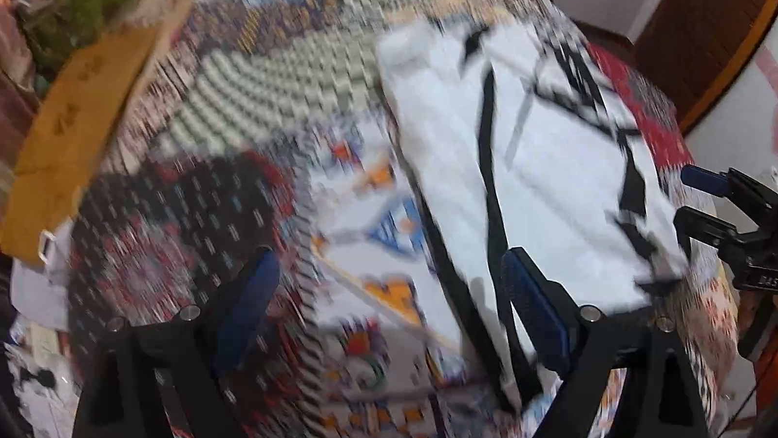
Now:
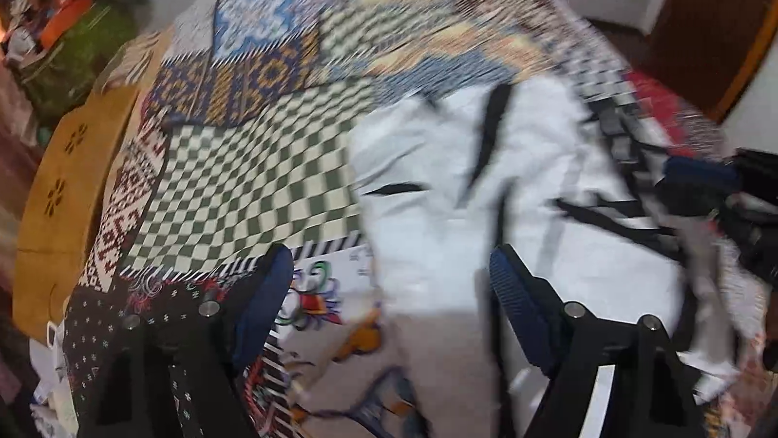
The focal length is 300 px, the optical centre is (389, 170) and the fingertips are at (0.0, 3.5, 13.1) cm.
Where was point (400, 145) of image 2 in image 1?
[415, 44]
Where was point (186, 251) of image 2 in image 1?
[223, 140]
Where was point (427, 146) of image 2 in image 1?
[433, 47]
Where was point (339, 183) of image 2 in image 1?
[363, 81]
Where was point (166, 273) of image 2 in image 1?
[202, 156]
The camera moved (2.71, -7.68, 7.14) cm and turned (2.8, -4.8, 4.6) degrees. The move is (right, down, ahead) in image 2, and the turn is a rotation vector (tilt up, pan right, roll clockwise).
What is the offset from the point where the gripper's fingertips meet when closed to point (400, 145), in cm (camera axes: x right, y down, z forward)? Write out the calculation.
Match in image 1: (415, 44)
Lens distortion: too large to triangulate
Estimated depth ≈ 16.1 cm
Right of the camera = (x − centre x) × depth / focal length = (400 − 389) × 16.1 / 300 = 0.6 cm
Down from the camera = (y − centre y) × depth / focal length = (145 − 170) × 16.1 / 300 = -1.3 cm
Offset = (right, down, depth) − fingertips = (0.6, -1.3, 16.1) − (0.0, 3.5, 13.1) = (0.6, -4.8, 3.0) cm
If I closed now, would that point be between the fingertips? no
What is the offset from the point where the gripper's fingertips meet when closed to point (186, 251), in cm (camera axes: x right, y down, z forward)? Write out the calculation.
Match in image 1: (223, 140)
Lens distortion: too large to triangulate
Estimated depth ≈ 20.8 cm
Right of the camera ≈ -17.4 cm
Down from the camera ≈ 7.0 cm
Offset = (right, down, depth) − fingertips = (-17.4, 7.0, 20.8) − (0.0, 3.5, 13.1) = (-17.4, 3.5, 7.7) cm
If I closed now, would that point be between the fingertips? no
